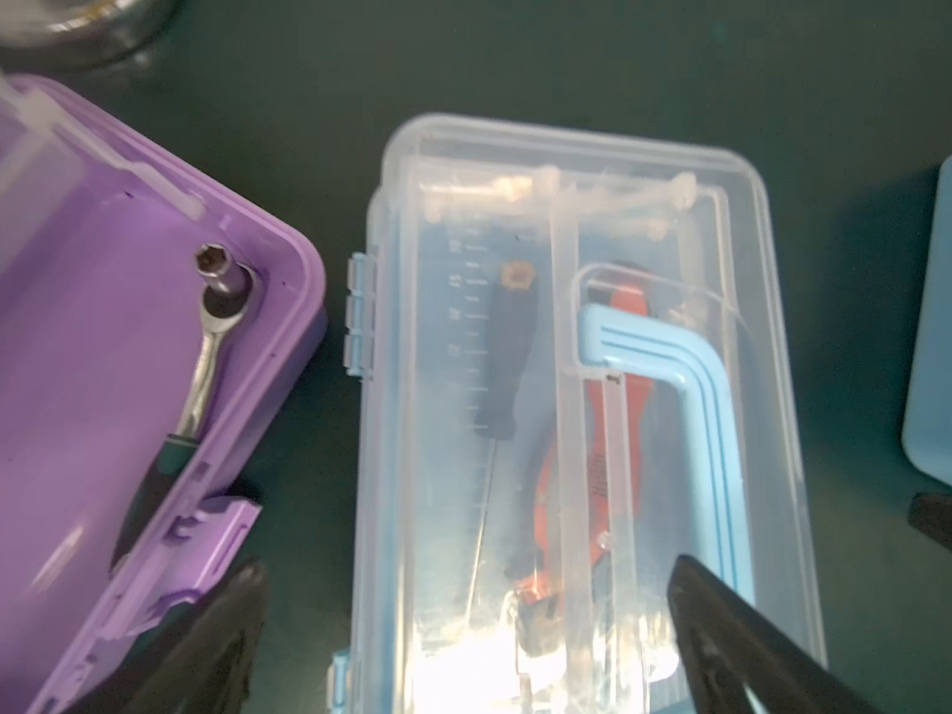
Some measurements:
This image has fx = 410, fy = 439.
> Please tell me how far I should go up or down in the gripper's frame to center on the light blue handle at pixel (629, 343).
Up 28 millimeters
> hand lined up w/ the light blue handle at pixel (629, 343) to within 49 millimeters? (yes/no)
No
